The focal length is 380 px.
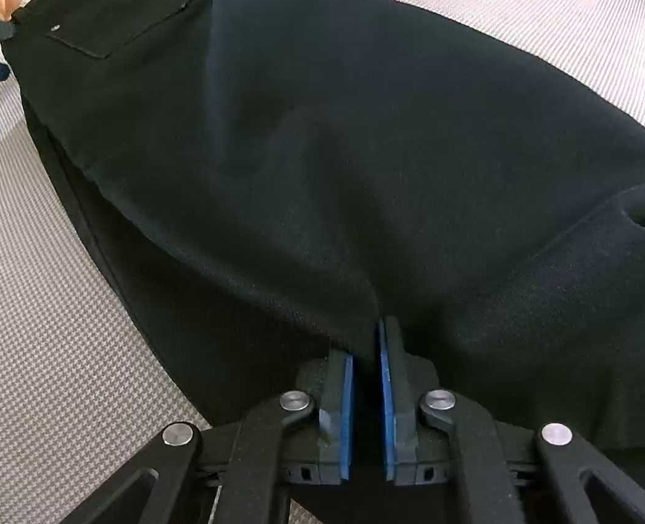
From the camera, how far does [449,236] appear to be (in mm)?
133

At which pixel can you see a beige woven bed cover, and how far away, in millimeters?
[60, 334], 157 millimeters

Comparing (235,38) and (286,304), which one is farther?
(235,38)

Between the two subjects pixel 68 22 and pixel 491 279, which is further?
pixel 68 22

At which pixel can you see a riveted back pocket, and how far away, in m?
(128, 1), 0.228 m

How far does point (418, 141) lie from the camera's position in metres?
0.15

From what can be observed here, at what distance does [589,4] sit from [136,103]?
35.2cm

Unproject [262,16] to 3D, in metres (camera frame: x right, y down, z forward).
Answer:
(-0.039, -0.141, 0.186)

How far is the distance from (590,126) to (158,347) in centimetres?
21.5

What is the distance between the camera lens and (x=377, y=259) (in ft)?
0.45

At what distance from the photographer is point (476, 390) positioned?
118 mm

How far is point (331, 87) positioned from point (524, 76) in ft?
0.31

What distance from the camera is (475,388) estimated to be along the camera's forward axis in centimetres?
11.8

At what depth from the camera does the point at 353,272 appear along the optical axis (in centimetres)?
13.5

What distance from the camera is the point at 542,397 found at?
0.11 metres

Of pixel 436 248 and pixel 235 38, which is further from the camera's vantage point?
pixel 235 38

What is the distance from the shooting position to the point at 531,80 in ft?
0.49

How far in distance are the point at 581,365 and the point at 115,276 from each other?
0.20 m

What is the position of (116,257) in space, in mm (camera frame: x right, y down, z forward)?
(-96, 0, 160)
